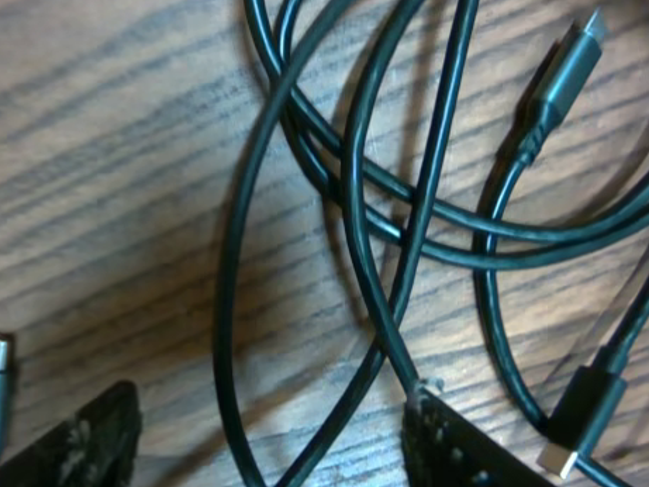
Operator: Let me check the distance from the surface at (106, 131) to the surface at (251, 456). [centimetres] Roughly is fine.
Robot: 9 cm
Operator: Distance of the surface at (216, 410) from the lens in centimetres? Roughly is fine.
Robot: 12 cm
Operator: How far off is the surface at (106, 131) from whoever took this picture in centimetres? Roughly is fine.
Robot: 11 cm
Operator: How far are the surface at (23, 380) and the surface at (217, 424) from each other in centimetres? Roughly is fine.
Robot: 5 cm
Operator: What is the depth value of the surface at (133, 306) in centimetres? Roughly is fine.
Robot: 11 cm
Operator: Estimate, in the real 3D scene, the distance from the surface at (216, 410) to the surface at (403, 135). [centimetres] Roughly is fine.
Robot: 9 cm
